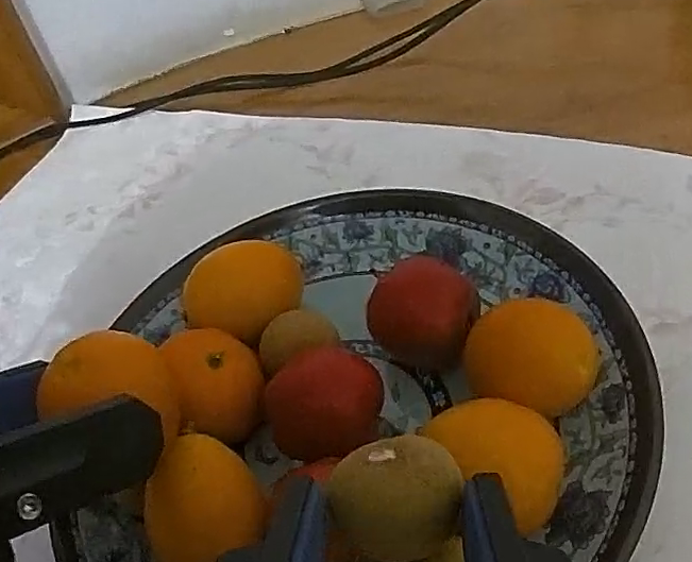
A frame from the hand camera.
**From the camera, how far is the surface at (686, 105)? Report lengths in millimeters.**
That's 270 millimeters.

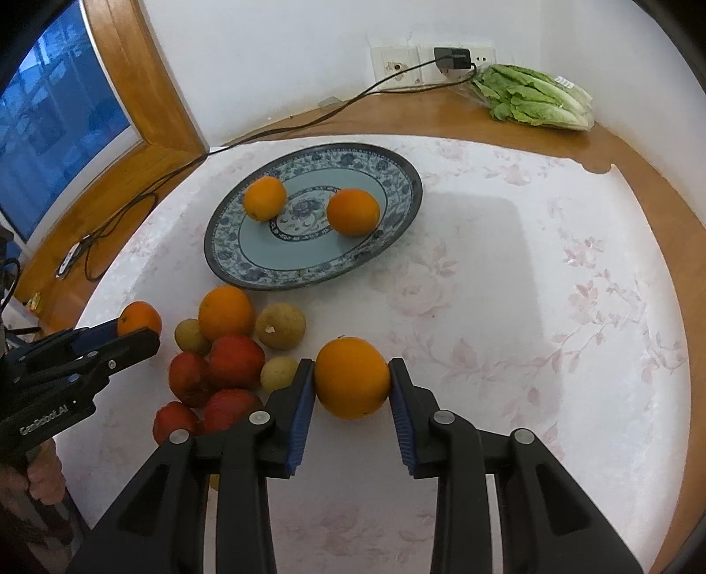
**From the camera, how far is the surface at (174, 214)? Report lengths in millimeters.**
That's 273 millimeters.

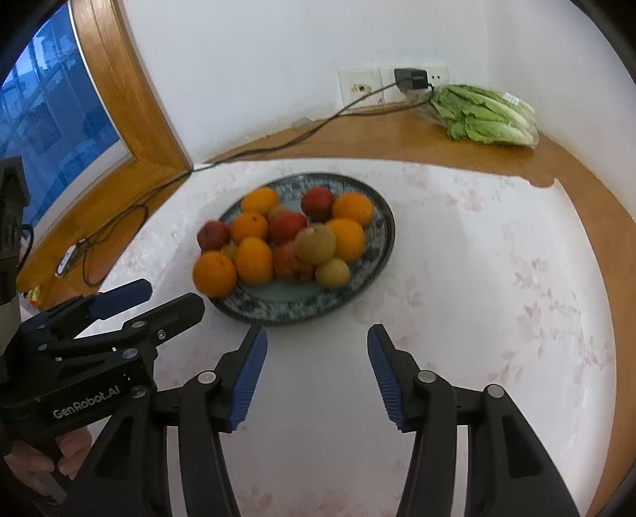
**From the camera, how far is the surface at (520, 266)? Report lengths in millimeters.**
That's 156 millimeters.

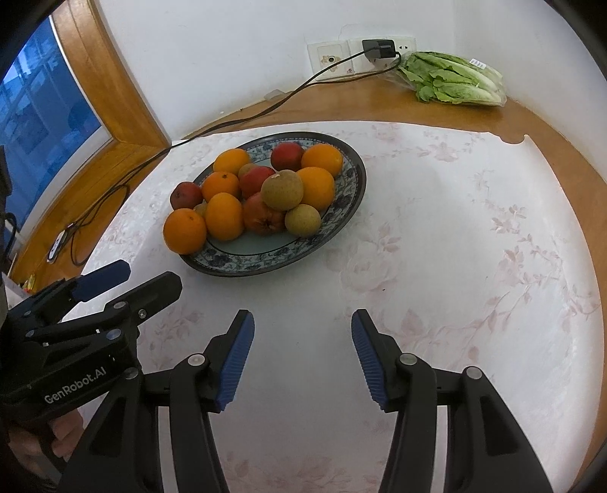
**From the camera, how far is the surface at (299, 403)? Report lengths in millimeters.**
That's 113 millimeters.

